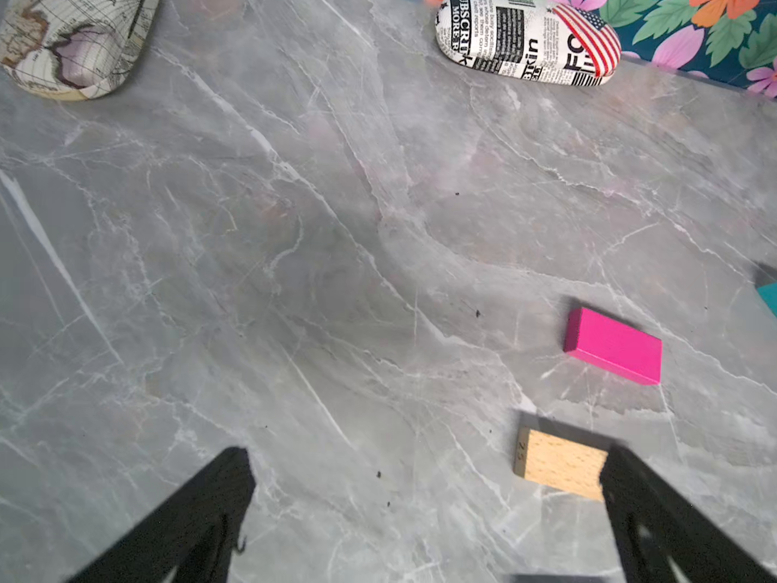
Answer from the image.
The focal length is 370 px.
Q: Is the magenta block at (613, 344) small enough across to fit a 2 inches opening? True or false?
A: True
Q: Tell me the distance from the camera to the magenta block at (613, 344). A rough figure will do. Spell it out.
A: Nine inches
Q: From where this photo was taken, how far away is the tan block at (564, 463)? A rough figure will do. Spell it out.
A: Eight inches
